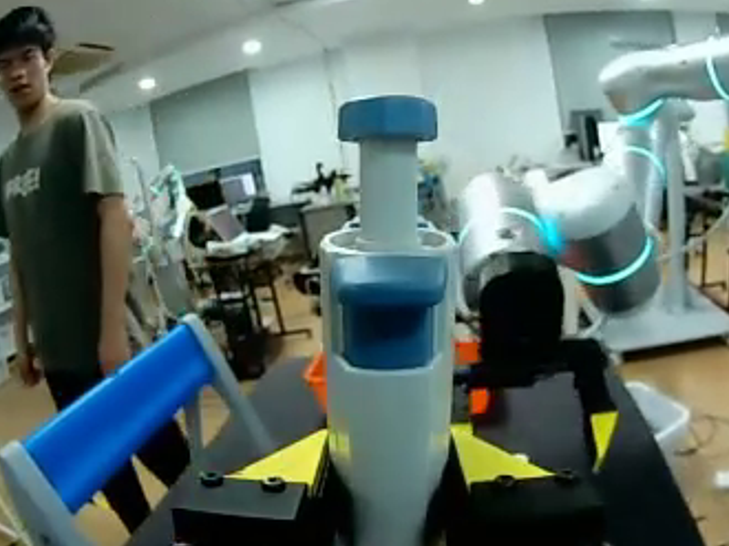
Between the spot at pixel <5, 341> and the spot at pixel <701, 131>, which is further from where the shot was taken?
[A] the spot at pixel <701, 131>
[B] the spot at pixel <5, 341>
A

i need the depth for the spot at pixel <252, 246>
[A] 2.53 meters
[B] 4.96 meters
A

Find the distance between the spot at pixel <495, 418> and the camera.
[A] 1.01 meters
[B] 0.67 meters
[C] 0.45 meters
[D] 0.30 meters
B

